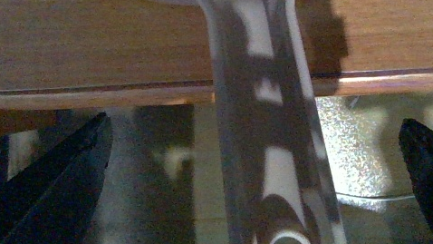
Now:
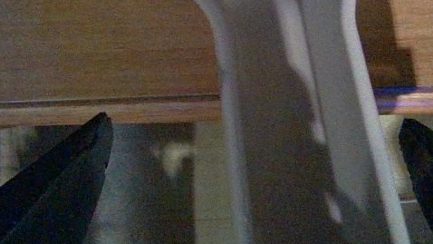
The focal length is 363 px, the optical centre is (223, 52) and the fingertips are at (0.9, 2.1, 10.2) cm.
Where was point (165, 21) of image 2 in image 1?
[172, 21]
